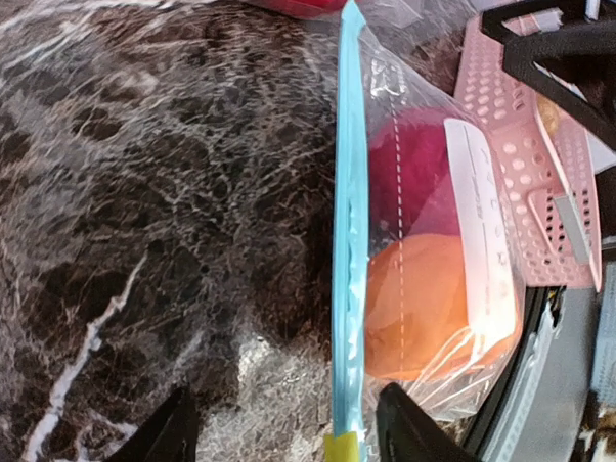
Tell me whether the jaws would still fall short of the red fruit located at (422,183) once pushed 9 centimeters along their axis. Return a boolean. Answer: False
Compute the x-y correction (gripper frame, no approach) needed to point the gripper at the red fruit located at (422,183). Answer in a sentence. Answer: Aligning the claw with the red fruit located at (422,183) in the end effector's frame takes 5.0 centimeters right and 4.9 centimeters up.
